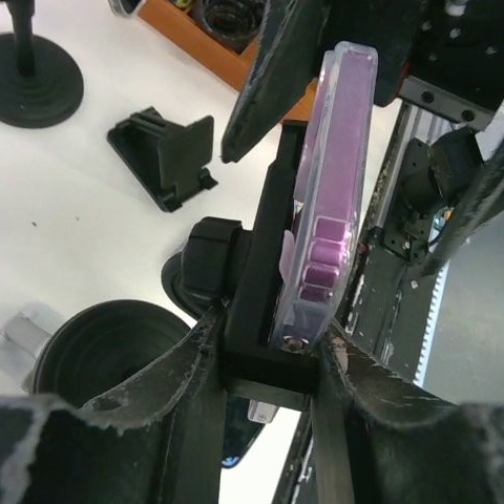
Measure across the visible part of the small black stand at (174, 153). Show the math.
True size ≈ 10.8 cm
Edges: (147, 108), (199, 193)
Apparent size = √((199 - 147)² + (193 - 108)²) = 100 px
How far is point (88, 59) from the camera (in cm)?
53.0
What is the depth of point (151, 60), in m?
0.56
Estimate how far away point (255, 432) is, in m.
0.47
